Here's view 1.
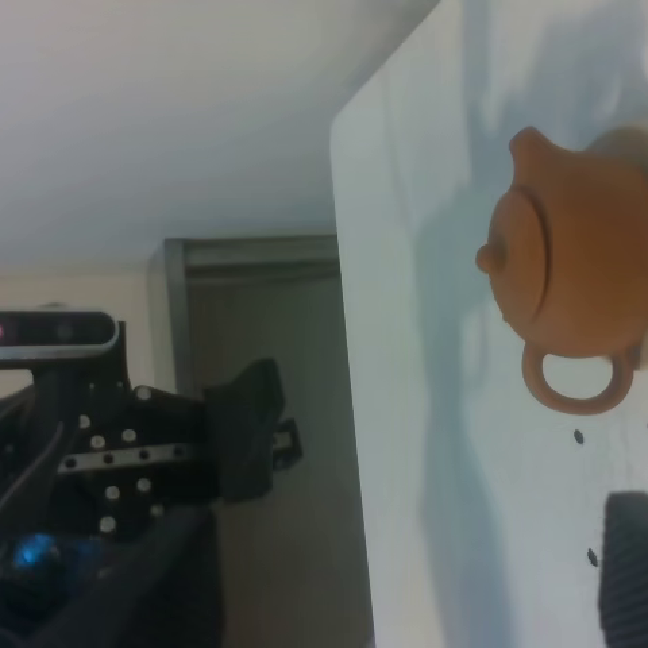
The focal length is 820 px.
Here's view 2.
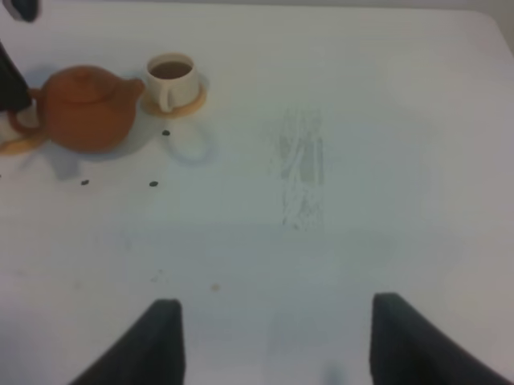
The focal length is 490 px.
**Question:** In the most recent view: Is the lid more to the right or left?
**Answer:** Left

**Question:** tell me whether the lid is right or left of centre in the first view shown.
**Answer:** Right

